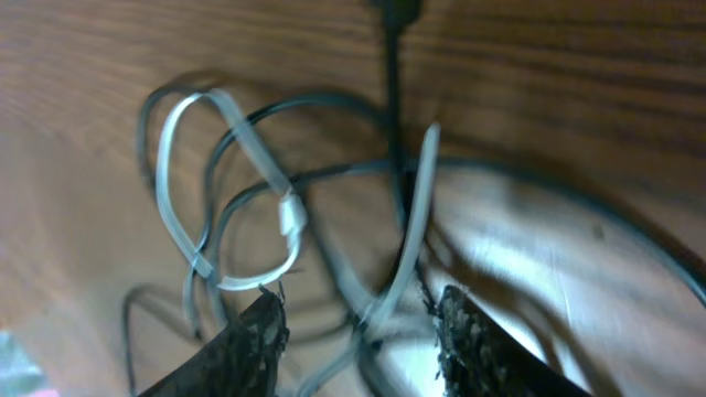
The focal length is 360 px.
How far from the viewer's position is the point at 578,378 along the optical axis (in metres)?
0.117

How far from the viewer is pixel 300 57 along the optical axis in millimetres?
145

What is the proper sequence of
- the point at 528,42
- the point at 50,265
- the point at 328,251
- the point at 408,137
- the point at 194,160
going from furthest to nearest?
1. the point at 50,265
2. the point at 194,160
3. the point at 328,251
4. the point at 408,137
5. the point at 528,42

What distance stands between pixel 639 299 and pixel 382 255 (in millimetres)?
84

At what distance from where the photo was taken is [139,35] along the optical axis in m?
0.200

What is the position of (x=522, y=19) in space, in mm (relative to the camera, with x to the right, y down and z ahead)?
(49, -50, 100)

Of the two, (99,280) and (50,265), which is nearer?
(99,280)

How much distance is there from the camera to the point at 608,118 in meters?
0.095

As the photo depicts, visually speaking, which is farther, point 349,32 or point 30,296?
point 30,296

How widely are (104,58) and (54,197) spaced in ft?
0.621

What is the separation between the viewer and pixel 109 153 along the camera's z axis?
255 mm

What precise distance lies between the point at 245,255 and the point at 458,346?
146mm

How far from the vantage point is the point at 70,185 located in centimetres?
31.1

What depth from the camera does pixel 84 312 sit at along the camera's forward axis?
0.380 metres

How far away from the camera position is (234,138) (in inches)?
7.03

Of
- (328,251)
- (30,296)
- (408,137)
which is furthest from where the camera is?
(30,296)

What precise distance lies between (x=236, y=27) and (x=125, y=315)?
0.285 metres

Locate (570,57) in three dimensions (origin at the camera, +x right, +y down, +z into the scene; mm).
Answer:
(60, -38, 97)

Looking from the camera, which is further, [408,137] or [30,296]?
[30,296]

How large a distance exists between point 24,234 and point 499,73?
0.545 meters

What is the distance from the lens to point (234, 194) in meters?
0.189

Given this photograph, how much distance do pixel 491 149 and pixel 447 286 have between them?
0.054 meters

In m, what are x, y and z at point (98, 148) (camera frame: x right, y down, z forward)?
(-0.185, -0.036, 0.262)
